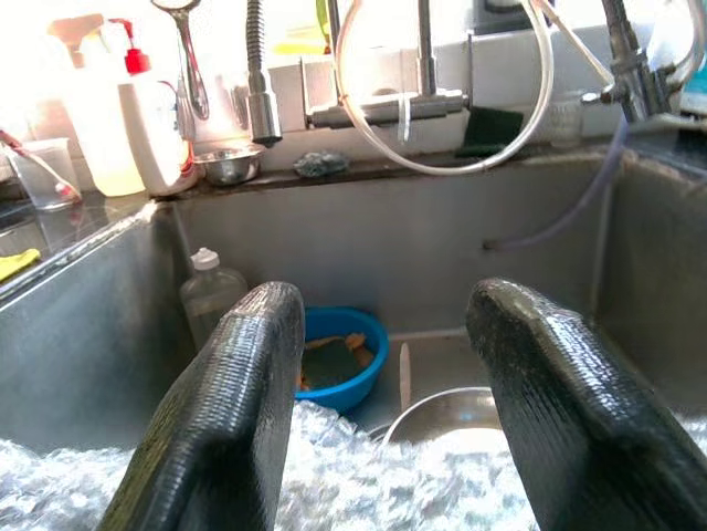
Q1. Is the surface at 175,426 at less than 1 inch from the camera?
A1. no

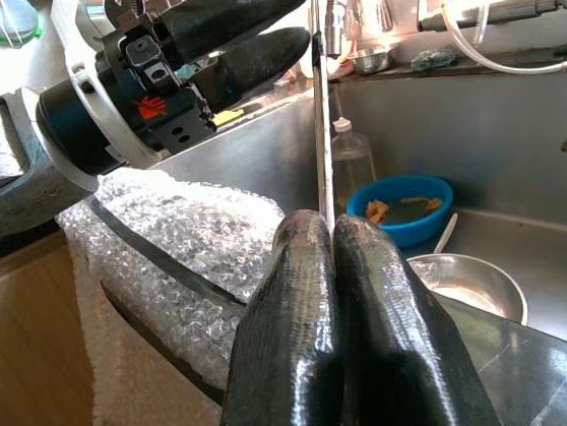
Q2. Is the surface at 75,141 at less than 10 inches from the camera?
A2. yes

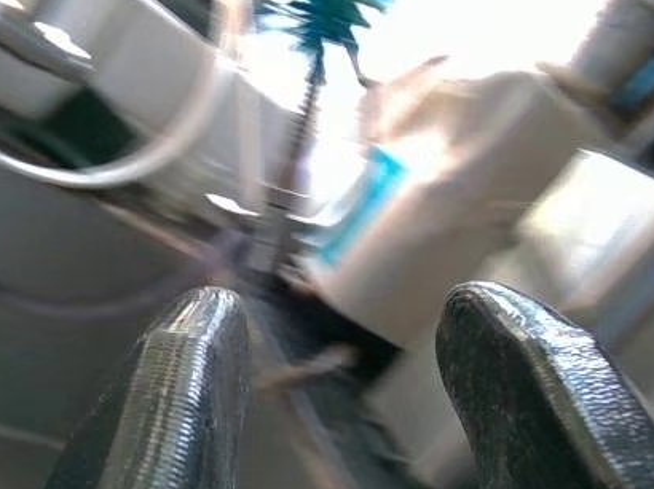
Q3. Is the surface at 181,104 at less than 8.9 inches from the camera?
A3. no

